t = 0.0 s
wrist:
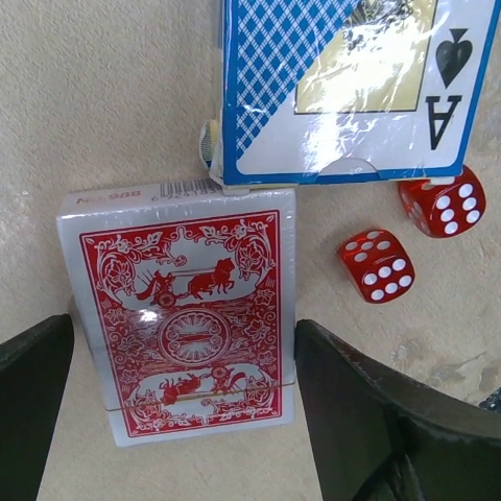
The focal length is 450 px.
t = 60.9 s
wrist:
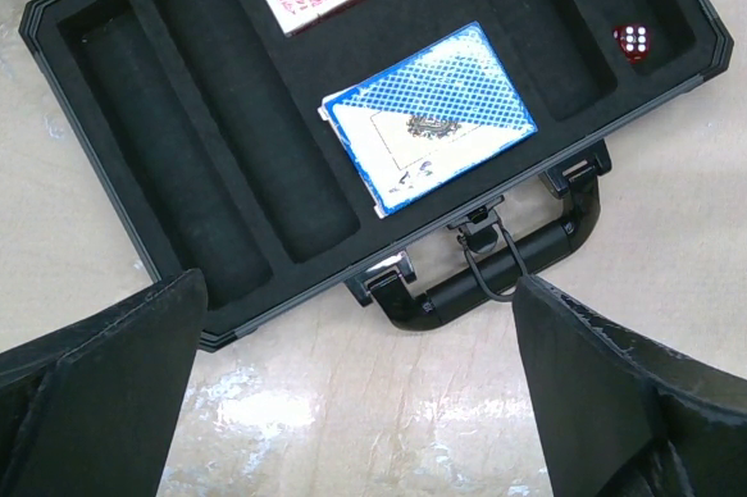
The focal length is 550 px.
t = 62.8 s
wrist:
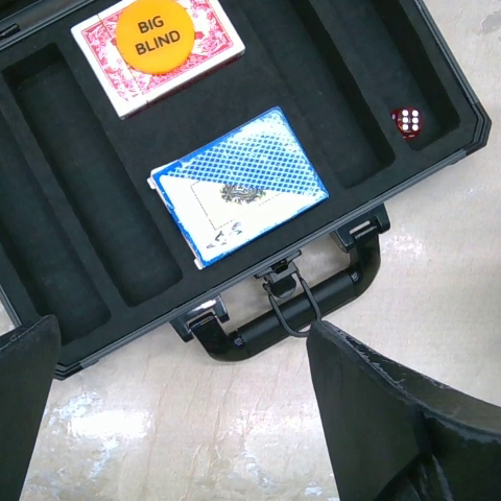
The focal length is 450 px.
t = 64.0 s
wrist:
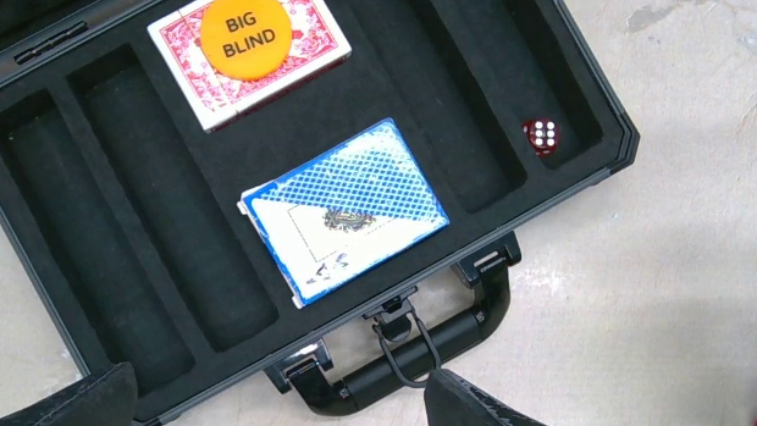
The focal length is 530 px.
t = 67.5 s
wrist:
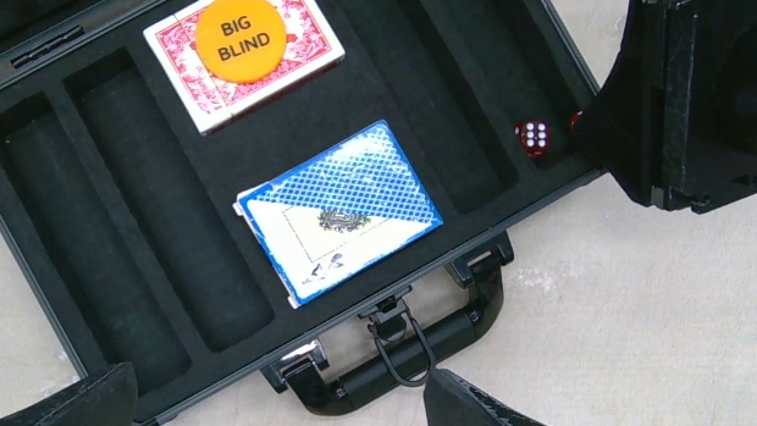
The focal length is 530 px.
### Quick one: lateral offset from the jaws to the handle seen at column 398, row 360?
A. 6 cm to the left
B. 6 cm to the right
B

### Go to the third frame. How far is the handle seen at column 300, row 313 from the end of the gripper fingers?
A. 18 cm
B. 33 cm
A

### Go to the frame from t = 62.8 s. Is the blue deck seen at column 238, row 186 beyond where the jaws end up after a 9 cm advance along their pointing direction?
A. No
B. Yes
B

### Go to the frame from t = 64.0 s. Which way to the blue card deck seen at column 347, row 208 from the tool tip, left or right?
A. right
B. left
A

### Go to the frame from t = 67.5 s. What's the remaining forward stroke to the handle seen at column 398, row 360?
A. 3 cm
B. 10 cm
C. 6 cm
B

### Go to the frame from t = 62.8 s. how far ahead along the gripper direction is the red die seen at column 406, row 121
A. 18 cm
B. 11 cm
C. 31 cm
A

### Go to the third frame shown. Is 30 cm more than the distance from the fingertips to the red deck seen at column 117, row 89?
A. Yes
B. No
A

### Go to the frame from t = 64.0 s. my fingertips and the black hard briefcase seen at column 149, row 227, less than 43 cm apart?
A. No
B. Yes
B

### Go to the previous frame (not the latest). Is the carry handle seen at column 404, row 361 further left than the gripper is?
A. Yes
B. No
B

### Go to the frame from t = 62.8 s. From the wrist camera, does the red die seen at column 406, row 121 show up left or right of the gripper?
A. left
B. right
B

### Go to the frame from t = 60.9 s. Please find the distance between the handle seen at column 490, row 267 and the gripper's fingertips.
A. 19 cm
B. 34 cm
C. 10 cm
A

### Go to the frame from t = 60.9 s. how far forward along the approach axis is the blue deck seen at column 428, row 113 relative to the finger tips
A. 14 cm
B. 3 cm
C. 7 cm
A

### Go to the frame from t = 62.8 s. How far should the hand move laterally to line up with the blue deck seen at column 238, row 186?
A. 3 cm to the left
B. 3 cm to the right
B

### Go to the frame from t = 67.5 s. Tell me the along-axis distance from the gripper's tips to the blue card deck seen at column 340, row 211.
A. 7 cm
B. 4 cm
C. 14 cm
C

